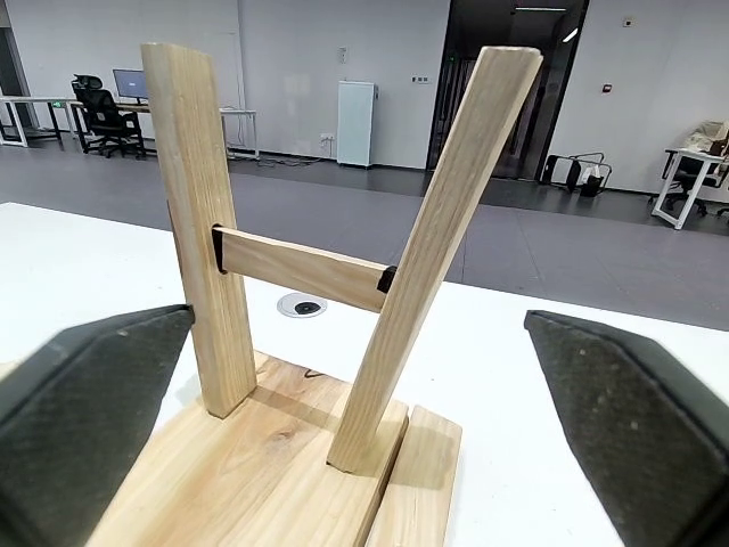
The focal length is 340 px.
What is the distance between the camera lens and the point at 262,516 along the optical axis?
0.572 feet

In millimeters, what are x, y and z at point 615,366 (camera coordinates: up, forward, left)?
(-13, 62, -46)

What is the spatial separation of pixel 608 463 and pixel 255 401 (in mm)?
216

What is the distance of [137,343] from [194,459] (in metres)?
0.16

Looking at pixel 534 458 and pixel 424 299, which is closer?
pixel 424 299

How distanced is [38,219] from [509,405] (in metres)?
0.78

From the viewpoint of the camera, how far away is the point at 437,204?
0.452 ft

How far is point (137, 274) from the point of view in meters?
0.44

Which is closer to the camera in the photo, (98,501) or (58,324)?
(98,501)

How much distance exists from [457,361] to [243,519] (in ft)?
0.73

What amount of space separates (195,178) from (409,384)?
0.731ft

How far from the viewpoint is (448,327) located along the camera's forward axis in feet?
1.25

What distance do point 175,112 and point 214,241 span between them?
6.7 cm

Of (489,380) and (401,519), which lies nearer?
(401,519)

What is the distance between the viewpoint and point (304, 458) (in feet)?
0.67

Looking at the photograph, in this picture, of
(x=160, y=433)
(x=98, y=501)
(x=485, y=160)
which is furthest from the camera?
(x=160, y=433)

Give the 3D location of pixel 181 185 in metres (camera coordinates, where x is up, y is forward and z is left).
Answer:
(0.058, 0.185, 0.097)

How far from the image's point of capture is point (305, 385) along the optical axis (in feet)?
0.84

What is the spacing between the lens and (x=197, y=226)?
19.3 cm

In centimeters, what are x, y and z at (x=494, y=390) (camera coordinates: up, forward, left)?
(-8.5, 30.0, -11.5)

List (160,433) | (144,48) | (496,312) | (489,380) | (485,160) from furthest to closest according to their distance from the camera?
(496,312) → (489,380) → (160,433) → (144,48) → (485,160)

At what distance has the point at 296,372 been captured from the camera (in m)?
0.27

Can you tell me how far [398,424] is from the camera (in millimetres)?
231
